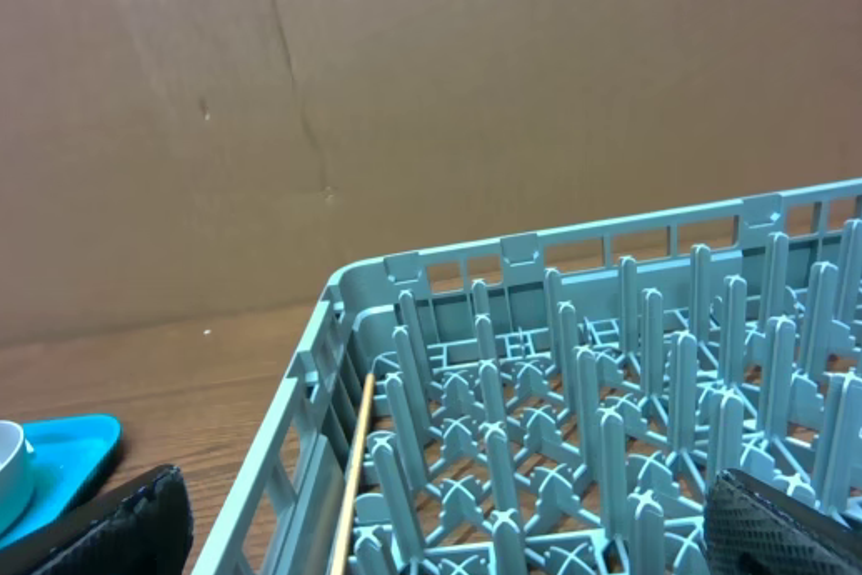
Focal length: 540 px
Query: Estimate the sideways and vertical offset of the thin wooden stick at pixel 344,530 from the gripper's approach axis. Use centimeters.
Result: Left 5.6 centimeters and down 16.7 centimeters.
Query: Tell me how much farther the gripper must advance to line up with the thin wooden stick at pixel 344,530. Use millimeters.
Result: 143 millimeters.
